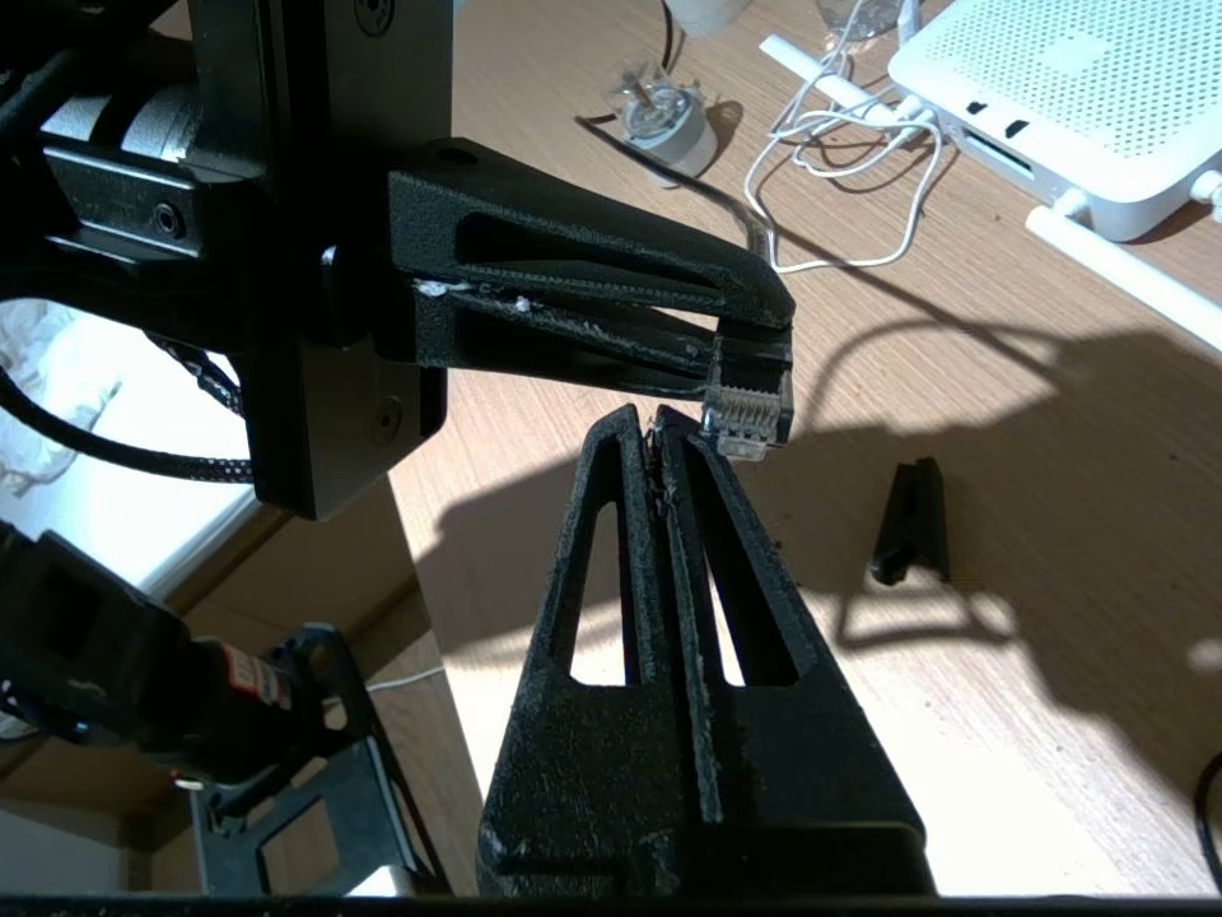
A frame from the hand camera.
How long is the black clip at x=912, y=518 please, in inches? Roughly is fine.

2

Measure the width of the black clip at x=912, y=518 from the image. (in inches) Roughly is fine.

1

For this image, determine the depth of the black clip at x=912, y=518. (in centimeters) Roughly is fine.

36

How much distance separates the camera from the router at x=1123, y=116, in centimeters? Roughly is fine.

35

